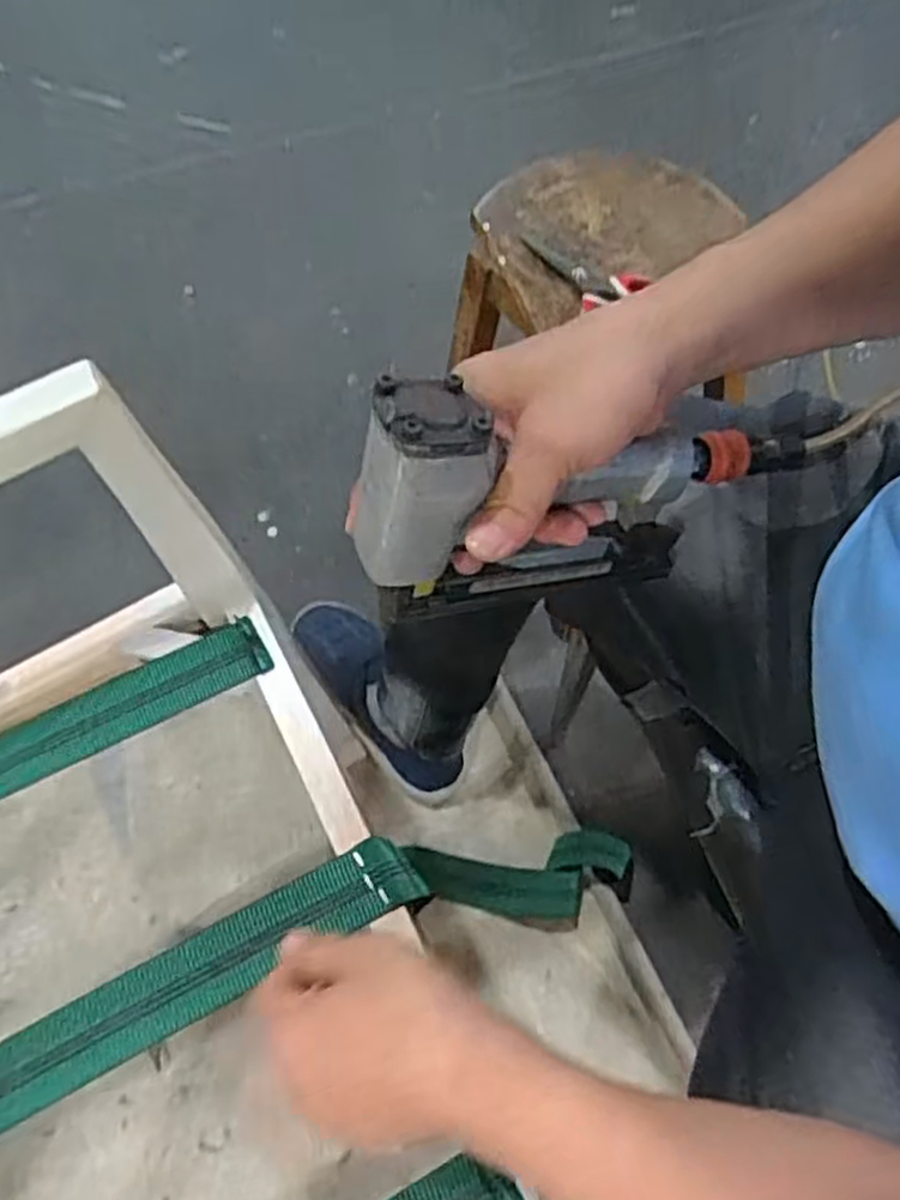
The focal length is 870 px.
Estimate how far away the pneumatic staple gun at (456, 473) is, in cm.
45.2
